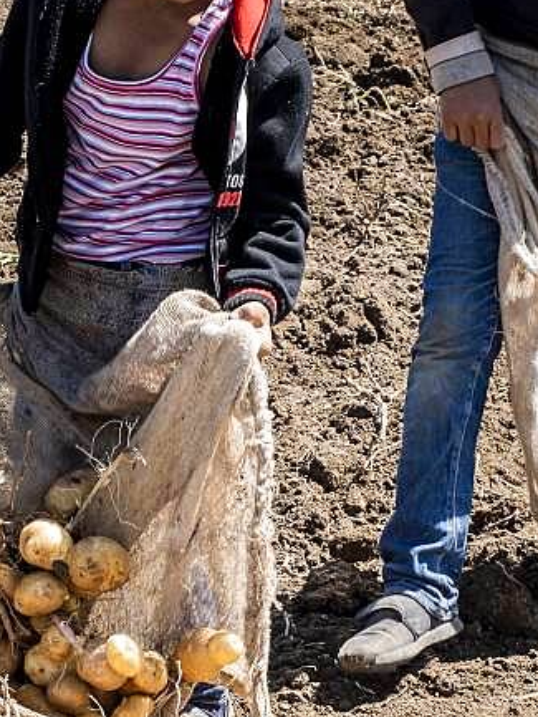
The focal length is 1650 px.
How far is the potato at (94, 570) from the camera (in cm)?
294.9
